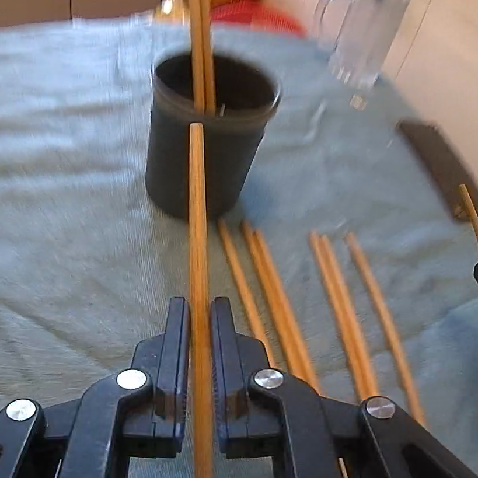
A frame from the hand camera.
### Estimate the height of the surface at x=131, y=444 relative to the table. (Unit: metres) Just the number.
0.131

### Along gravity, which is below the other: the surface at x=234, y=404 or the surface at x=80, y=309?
surface at x=80, y=309

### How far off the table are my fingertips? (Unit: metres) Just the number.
0.091

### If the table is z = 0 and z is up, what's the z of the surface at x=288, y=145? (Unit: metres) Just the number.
0.000

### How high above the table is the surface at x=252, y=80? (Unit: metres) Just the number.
0.092

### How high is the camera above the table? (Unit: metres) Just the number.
0.213

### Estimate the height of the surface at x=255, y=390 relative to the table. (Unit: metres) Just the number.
0.136

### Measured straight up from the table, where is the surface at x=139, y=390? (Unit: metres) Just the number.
0.131

